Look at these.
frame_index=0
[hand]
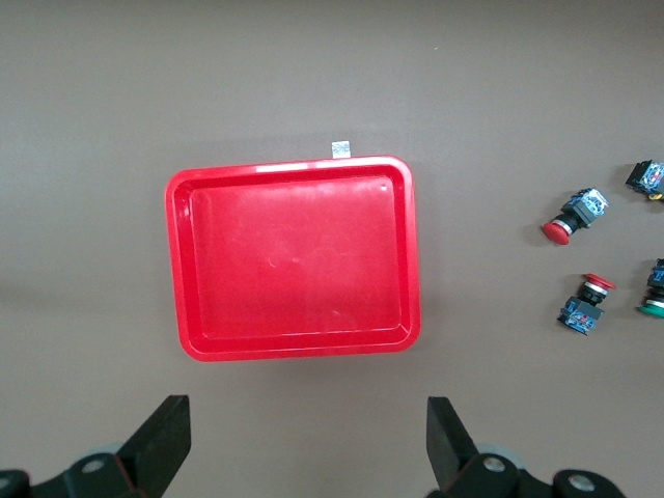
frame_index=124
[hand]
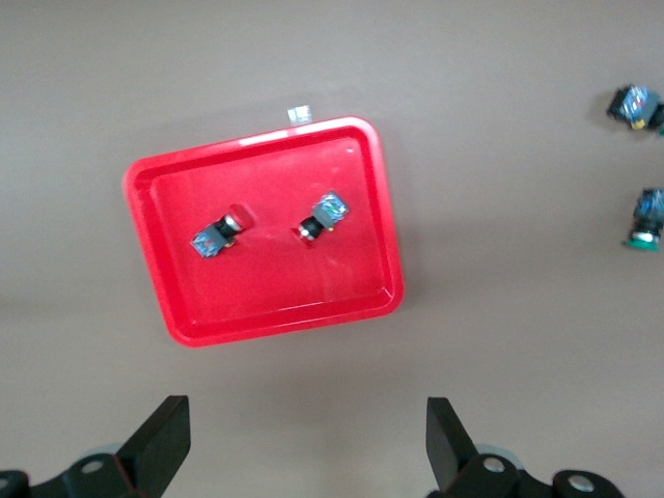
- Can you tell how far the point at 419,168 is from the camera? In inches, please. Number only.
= 21.0
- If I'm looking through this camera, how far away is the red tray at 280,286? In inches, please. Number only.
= 22.5
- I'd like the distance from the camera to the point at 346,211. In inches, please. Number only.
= 20.6
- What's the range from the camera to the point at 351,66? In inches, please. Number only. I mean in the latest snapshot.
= 19.9
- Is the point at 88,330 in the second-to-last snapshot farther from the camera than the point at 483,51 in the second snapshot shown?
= yep
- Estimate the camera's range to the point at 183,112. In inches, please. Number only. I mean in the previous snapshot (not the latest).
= 21.9
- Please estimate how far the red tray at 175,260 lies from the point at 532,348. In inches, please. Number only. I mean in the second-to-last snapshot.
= 20.3
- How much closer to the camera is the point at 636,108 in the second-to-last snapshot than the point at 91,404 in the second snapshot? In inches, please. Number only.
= 3.3
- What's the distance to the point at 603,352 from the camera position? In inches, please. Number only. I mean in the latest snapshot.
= 23.1
